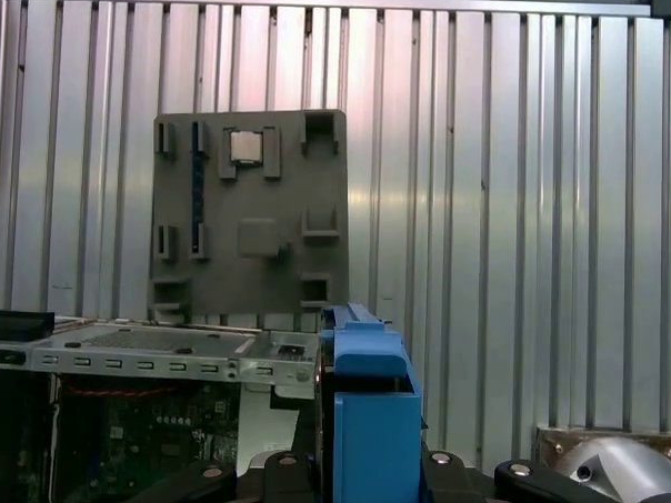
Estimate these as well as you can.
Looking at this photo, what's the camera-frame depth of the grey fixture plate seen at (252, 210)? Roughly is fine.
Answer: Around 472 mm.
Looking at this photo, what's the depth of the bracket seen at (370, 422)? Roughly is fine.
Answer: Roughly 109 mm from the viewpoint.
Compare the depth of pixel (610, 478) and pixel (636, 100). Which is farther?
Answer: Pixel (636, 100), I'd say.
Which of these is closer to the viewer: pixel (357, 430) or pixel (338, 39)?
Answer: Pixel (357, 430), by the look of it.
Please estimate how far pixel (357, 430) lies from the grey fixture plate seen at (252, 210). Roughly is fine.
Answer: About 386 mm, straight-line.
